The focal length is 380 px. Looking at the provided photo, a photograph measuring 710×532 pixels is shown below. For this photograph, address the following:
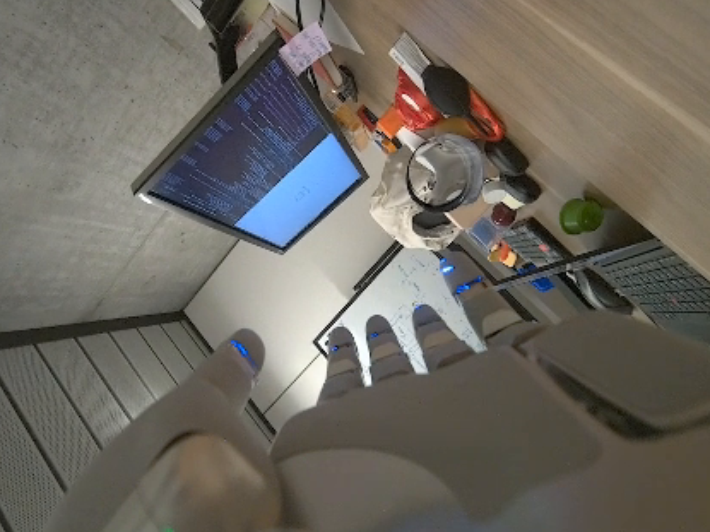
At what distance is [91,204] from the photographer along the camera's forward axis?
1339 millimetres

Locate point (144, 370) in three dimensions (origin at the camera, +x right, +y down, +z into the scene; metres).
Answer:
(-1.116, 0.508, 1.871)

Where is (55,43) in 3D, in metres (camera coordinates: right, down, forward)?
(-0.775, -0.529, 0.915)

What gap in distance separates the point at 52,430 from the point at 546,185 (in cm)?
172.3

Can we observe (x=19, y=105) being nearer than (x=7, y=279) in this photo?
Yes

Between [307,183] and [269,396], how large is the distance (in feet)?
5.64

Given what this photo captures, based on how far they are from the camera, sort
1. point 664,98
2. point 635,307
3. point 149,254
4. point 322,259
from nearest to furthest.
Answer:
point 664,98 → point 635,307 → point 149,254 → point 322,259

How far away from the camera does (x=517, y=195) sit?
2.397 ft

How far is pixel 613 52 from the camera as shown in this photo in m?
0.29

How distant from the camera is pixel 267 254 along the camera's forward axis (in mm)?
2433

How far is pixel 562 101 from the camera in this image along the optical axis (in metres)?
0.38

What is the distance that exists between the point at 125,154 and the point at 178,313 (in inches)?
56.04

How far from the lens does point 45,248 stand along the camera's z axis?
130.1 centimetres

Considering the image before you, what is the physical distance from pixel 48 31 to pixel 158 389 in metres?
1.52

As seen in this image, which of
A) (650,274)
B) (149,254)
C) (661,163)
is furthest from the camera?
(149,254)

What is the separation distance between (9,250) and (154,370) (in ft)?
3.09

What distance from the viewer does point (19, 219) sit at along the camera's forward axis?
45.15 inches

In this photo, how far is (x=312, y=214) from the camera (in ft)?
3.92

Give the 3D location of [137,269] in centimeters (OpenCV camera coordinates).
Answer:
(-112.5, 1.6, 183.8)

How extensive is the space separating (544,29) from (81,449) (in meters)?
1.77

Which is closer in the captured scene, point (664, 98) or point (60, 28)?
point (664, 98)

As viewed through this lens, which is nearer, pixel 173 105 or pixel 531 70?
pixel 531 70

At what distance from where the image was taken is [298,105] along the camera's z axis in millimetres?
769
